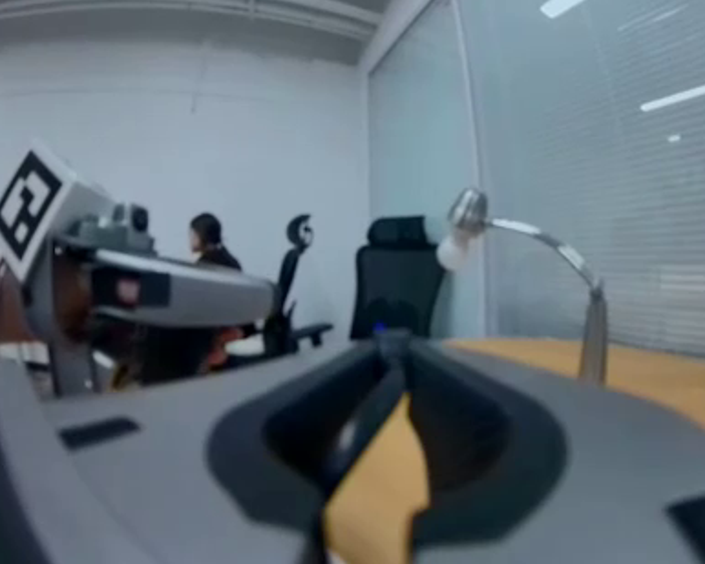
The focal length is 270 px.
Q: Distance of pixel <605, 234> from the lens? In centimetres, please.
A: 55.9 centimetres.
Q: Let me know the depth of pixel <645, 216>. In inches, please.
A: 17.5 inches.
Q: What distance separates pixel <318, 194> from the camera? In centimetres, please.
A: 205.6 centimetres.
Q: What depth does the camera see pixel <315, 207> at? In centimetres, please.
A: 206.5 centimetres.
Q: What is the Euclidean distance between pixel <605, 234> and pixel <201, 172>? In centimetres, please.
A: 225.4 centimetres.
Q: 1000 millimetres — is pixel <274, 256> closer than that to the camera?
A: No.
